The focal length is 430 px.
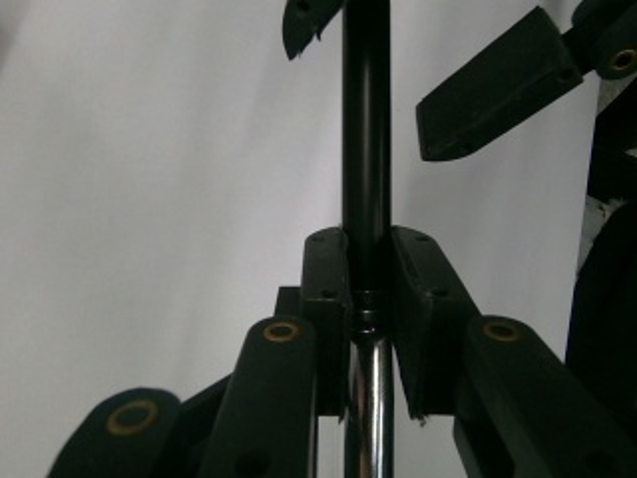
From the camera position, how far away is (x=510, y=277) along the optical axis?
0.681 feet

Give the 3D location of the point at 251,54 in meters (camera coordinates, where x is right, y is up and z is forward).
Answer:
(-0.034, 0.093, 0.219)

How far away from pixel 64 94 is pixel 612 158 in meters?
0.56

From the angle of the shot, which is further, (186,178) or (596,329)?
(596,329)

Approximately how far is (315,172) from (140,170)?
82 millimetres

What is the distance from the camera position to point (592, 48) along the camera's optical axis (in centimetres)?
9.2

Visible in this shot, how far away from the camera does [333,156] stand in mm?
212

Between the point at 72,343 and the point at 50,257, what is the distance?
0.04 metres

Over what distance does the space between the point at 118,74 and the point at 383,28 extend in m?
0.17

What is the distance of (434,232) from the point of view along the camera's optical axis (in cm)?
20.9

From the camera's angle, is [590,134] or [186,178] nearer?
[186,178]

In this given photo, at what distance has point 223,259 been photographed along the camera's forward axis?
7.79 inches

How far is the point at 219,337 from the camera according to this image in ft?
0.63

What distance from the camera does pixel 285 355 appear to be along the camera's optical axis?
0.209 feet

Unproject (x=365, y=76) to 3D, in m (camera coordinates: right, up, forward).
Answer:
(0.009, 0.032, 0.085)

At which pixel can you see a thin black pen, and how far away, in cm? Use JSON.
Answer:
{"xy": [365, 128], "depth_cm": 8.6}

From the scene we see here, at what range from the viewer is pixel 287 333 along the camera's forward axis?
69 millimetres

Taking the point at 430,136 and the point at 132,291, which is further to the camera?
the point at 132,291
